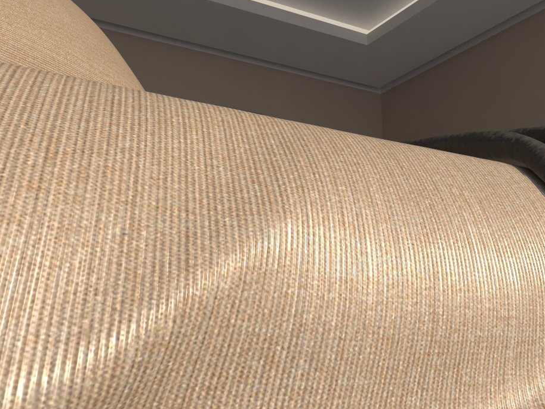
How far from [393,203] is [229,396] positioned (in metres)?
0.14

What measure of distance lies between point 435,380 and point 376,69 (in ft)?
13.7

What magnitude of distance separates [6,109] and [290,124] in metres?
0.16

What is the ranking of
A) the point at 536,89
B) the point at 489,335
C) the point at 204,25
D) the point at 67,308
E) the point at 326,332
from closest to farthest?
the point at 67,308
the point at 326,332
the point at 489,335
the point at 536,89
the point at 204,25

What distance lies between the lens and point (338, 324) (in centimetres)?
25

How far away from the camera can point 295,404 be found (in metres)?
0.24

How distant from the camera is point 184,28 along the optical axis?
377 centimetres

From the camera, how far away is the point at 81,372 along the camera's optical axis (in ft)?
0.64

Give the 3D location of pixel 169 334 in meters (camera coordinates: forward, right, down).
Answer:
(0.21, -0.04, 0.05)

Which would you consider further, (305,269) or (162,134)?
(162,134)

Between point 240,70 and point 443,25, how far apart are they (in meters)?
1.56

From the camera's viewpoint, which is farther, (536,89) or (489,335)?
(536,89)

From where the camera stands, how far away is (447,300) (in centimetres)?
28

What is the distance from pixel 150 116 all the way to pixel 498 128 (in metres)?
3.63

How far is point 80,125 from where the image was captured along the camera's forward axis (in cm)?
26

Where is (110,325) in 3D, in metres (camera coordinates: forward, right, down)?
(0.20, -0.06, 0.04)

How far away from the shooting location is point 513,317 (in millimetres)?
303

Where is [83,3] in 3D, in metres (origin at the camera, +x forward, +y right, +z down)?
(3.55, -1.19, -1.28)

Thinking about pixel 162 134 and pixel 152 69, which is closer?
pixel 162 134

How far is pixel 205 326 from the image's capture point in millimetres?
222

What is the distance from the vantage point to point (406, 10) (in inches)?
139

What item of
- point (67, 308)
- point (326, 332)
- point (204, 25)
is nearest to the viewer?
point (67, 308)

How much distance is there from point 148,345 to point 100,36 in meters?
0.66
